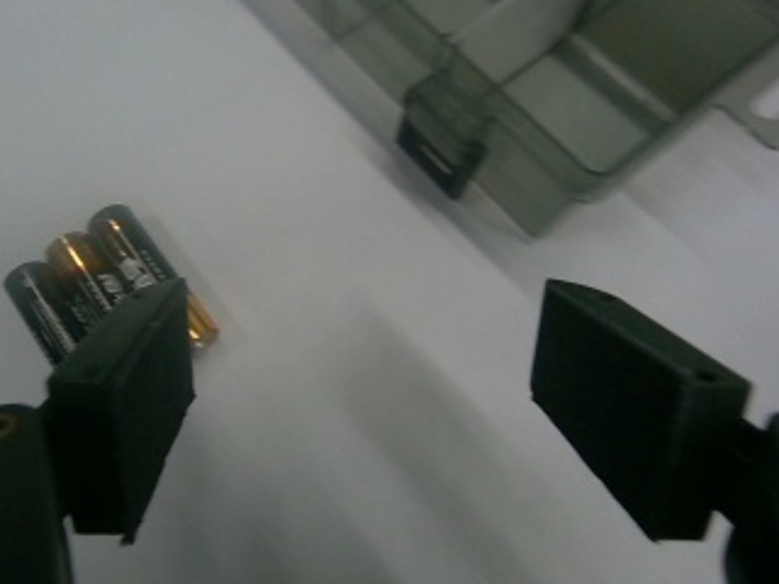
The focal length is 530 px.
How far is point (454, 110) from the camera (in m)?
0.133
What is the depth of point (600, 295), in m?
0.087
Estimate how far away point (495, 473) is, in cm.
13.9
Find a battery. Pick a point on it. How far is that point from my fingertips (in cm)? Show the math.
Where the fingertips would meet: at (355, 322), depth ~ 11.2 cm
Battery: at (32, 288), depth ~ 14.7 cm
Ahead = object depth - fingertip depth = 14.7 - 11.2 = 3.5 cm
Right of the fingertips ~ -8.7 cm
Down from the fingertips ~ -0.7 cm
Total distance = sqrt(ahead**2 + right**2 + down**2) = sqrt(3.5**2 + (-8.7)**2 + (-0.7)**2) = 9.4 cm
